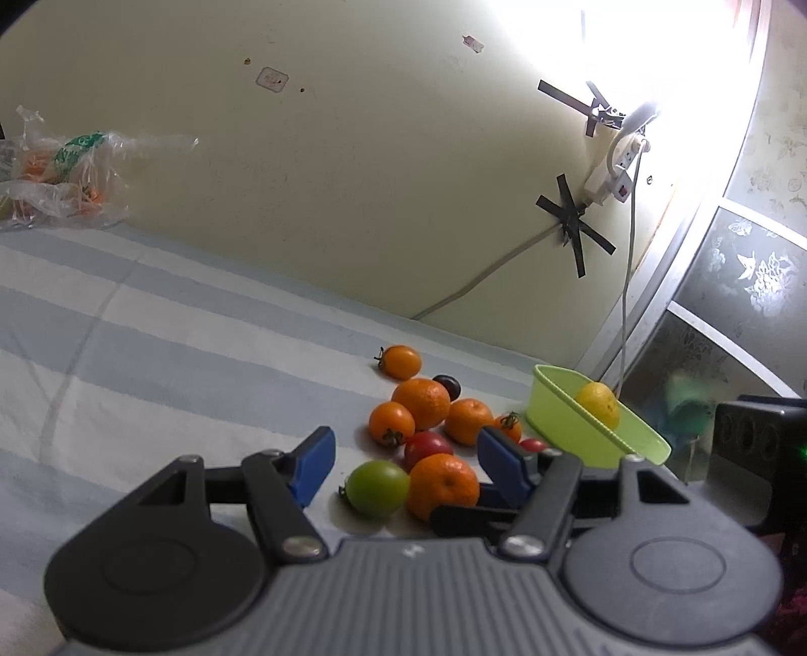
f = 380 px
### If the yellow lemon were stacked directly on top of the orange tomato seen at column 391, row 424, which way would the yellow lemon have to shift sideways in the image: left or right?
Left.

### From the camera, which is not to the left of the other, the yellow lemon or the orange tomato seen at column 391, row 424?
The yellow lemon.

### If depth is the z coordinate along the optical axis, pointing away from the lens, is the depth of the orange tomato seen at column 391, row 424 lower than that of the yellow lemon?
Yes.

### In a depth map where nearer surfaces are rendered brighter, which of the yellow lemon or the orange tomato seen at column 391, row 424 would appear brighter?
The orange tomato.

